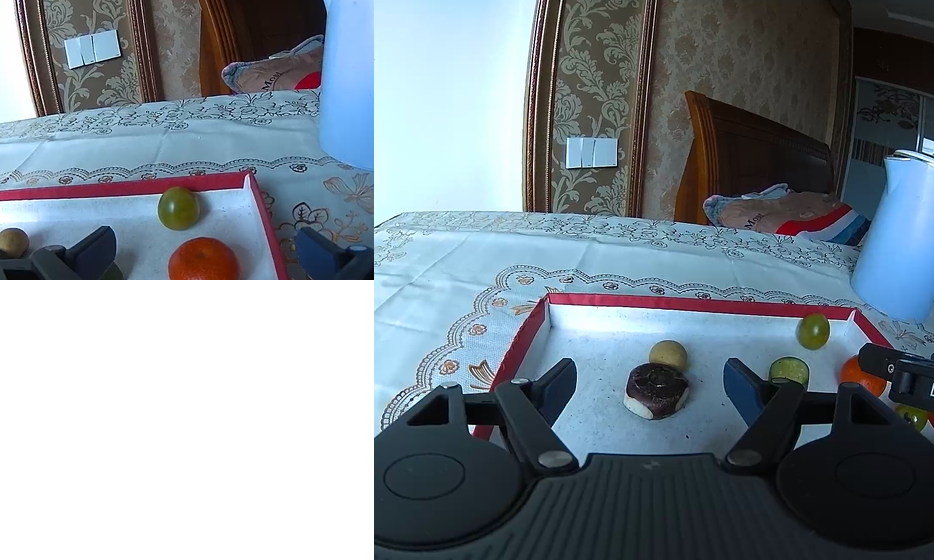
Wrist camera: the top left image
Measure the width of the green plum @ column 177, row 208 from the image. Approximately 3.4 cm
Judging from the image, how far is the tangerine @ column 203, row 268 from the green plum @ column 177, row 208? Approximately 7.4 cm
